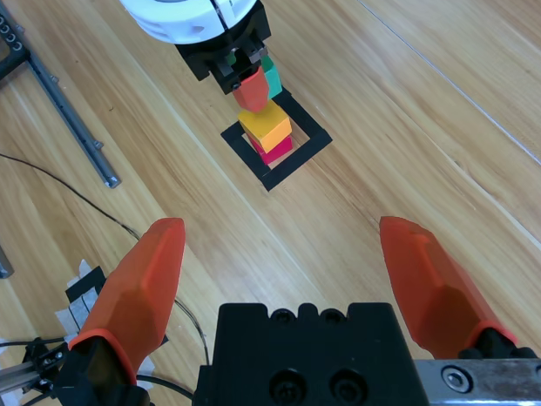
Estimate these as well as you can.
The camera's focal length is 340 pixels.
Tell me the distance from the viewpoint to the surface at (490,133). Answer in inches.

~15.7 inches

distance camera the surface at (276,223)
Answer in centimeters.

~41.3 centimeters

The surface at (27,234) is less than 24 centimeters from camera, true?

No

